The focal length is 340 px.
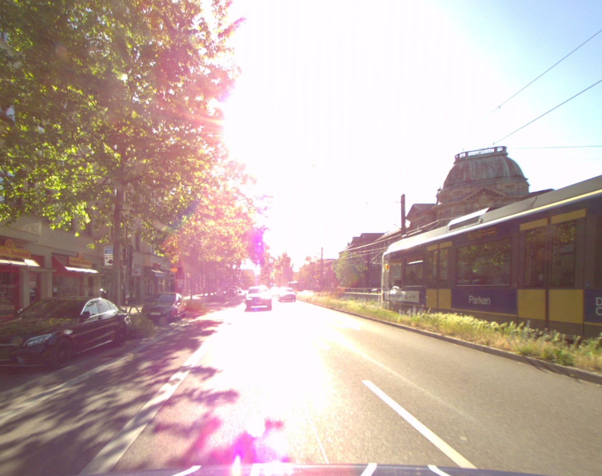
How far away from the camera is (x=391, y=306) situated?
15.4 metres

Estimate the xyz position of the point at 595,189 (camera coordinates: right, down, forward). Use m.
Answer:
(5.22, -0.76, 7.18)

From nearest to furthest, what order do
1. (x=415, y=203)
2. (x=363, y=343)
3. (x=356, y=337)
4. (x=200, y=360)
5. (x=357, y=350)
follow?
1. (x=200, y=360)
2. (x=357, y=350)
3. (x=363, y=343)
4. (x=356, y=337)
5. (x=415, y=203)

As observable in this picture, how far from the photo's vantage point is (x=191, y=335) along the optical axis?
39.1 ft

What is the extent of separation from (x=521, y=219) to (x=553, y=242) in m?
1.08

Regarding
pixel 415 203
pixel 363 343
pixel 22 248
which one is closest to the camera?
pixel 363 343

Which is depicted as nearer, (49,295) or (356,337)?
(356,337)

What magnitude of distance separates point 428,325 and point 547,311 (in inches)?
140

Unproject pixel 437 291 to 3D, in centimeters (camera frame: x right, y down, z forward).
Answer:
(435, 186, 1175)

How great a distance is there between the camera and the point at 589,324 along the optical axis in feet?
21.8

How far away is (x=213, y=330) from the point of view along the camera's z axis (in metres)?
13.1

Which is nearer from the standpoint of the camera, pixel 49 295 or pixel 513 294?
pixel 513 294

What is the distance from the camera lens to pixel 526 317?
801 cm

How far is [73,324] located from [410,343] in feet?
27.0

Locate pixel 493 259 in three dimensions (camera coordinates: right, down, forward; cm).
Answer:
(473, 65, 930)

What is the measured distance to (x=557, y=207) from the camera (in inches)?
302

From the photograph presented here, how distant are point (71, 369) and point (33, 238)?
37.7 feet

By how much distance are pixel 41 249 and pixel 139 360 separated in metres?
13.1

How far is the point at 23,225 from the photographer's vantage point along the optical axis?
1411 centimetres

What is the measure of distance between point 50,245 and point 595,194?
836 inches

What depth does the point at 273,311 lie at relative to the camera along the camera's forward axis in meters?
21.0

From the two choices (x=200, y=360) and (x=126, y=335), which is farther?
(x=126, y=335)

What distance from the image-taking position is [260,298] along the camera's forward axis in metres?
24.8
